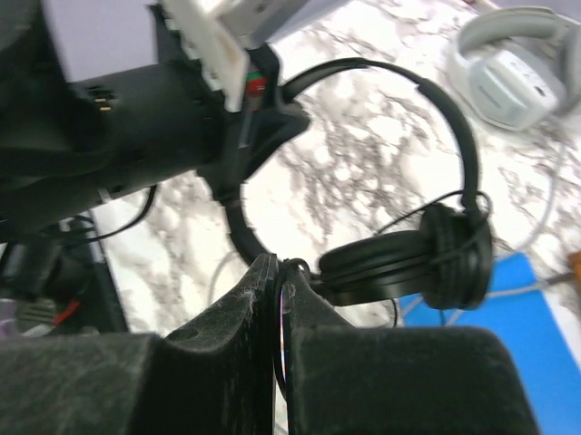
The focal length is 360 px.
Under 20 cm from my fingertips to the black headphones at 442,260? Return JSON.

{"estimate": true}

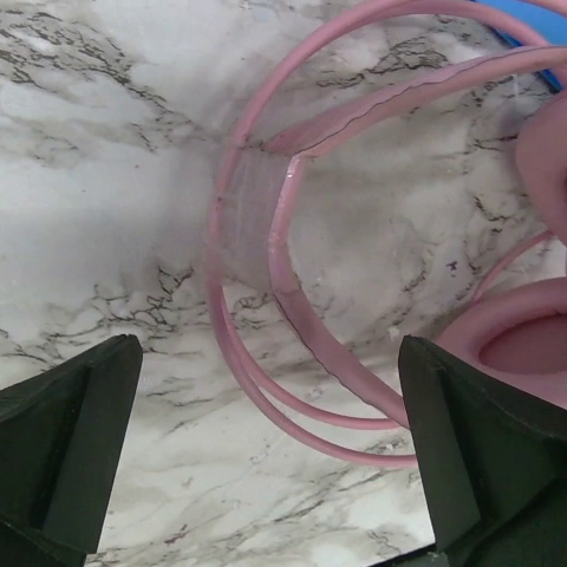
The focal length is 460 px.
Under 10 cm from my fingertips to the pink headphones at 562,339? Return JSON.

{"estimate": false}

